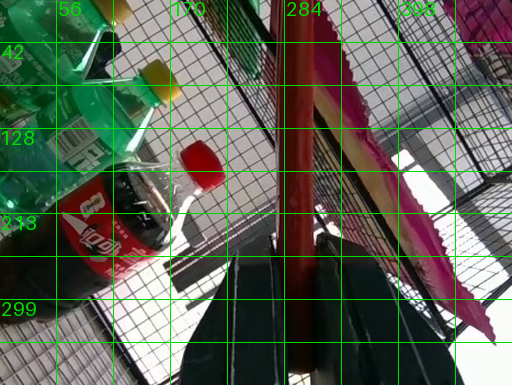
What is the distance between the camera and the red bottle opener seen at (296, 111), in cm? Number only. 8.5
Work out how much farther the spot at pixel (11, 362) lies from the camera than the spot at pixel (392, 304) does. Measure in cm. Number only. 16.6
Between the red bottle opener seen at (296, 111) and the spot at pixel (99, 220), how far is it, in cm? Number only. 17.6
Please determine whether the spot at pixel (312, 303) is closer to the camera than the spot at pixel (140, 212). Yes
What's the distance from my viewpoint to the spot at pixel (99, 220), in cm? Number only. 23.2
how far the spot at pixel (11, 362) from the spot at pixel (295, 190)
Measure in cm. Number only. 23.3
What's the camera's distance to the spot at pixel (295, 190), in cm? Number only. 8.0
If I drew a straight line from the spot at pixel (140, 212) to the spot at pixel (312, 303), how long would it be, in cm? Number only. 17.5
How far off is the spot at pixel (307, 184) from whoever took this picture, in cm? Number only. 8.0
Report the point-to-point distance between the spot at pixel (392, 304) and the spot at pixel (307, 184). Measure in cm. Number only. 2.6
